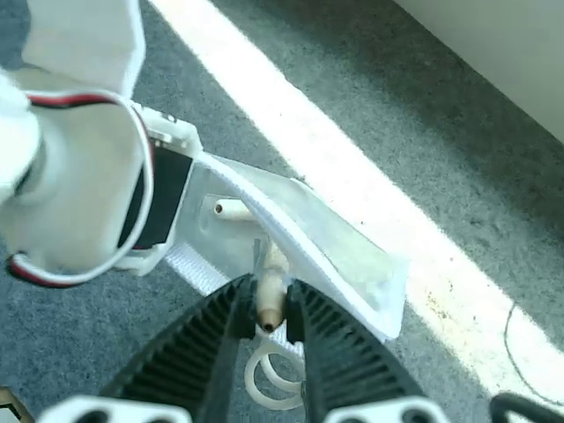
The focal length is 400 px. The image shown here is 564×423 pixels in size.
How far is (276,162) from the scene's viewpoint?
0.369 meters

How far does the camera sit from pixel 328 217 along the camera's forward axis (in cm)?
35.0

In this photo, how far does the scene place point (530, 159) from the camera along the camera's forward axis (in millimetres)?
397

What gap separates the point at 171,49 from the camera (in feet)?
1.326

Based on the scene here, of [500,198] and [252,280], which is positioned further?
[500,198]

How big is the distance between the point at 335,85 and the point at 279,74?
58mm

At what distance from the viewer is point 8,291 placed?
305mm

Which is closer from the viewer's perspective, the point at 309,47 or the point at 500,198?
the point at 500,198

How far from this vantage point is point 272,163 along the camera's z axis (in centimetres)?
36.8

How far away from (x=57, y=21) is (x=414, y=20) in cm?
43.5

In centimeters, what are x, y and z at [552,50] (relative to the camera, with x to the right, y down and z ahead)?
(23.4, -14.5, 35.7)

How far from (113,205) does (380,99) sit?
35.4 cm

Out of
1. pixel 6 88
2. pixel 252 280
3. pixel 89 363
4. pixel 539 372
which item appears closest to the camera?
pixel 6 88

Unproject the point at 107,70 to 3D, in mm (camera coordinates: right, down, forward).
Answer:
(-48, -37, 103)

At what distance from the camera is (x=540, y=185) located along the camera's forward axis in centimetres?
38.7

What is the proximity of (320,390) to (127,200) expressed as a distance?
6.5 cm

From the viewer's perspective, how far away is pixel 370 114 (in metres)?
0.400

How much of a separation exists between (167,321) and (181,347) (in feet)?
0.764

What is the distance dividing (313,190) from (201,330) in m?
0.270

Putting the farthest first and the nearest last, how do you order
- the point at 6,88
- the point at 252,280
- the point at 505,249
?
the point at 505,249
the point at 252,280
the point at 6,88

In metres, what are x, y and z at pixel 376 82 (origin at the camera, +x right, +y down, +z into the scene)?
(0.088, -0.135, 0.415)

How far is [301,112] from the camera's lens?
0.392 meters

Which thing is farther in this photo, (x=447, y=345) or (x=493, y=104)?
(x=493, y=104)
